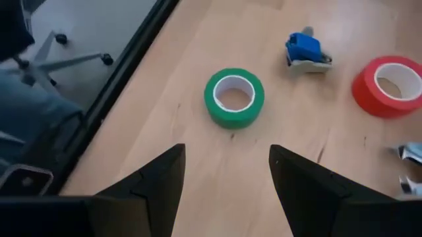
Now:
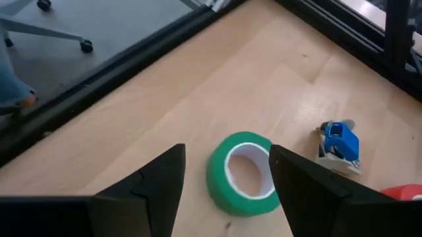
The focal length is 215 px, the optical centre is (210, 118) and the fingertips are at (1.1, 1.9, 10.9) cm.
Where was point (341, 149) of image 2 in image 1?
[304, 53]
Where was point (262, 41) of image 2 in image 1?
out of view
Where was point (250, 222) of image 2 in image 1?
[248, 128]
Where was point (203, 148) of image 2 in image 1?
[199, 93]
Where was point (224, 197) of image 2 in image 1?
[221, 118]
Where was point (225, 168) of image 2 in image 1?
[214, 99]
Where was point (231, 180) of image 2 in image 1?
[222, 105]
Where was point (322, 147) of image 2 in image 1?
[288, 57]
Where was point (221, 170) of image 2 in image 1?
[212, 102]
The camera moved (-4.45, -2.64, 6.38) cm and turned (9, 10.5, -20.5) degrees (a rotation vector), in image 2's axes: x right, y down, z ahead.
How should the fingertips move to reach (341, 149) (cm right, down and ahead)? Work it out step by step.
Match in image 1: (304, 53)
Lens distortion: small
With the camera's turn undone = (304, 53) rotated by (-9, -10.5, 20.5) degrees = (269, 118)
Shift in x = 269 − 341 = -72 px
Pixels from centre = 269 − 210 = 59 px
Depth = (focal length × move right − pixels from centre × move ahead) ÷ shift = (215 × (-4.45) − 59 × 6.38) ÷ (-72) = (-956.75 − 376.42) ÷ (-72) = -1333.17 ÷ (-72) = 18.5 cm
Right of the camera ≈ 11.5 cm
Down from the camera ≈ 2.7 cm
Offset = (right, down, depth) − fingertips = (11.5, 2.7, 18.5) − (1.1, 1.9, 10.9) = (10.4, 0.8, 7.6) cm
If I closed now, would that point be between the fingertips? no
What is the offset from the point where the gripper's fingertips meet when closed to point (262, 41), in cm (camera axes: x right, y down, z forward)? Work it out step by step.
Match in image 1: out of view, so can't triangulate
Estimated depth ≈ 26.8 cm
Right of the camera = (x − centre x) × depth ÷ focal length = (262 − 210) × 26.8 ÷ 215 = 6.5 cm
Down from the camera = (y − centre y) × depth ÷ focal length = (41 − 118) × 26.8 ÷ 215 = -9.6 cm
Offset = (right, down, depth) − fingertips = (6.5, -9.6, 26.8) − (1.1, 1.9, 10.9) = (5.4, -11.5, 15.9) cm
If I closed now, would that point be between the fingertips? no
